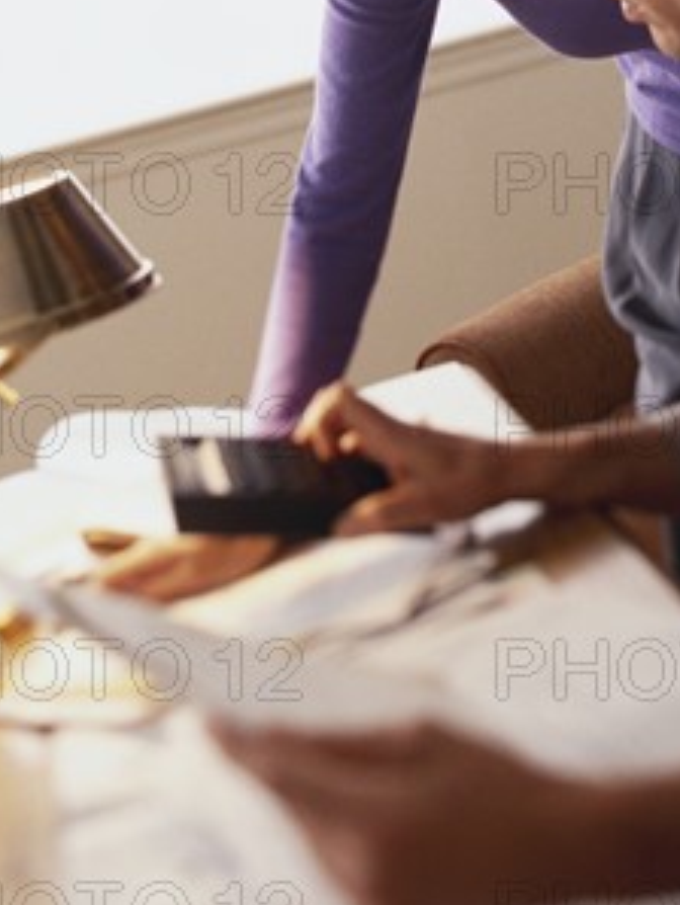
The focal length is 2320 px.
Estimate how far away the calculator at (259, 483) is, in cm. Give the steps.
Edge pixels: (164, 487), (386, 487)
Real span: about 16.7 cm
Span in the image = 386 - 164 = 222 px
Distance from the camera = focal length * real span / span in the image = 2320 * 16.7 / 222 = 174.5 cm
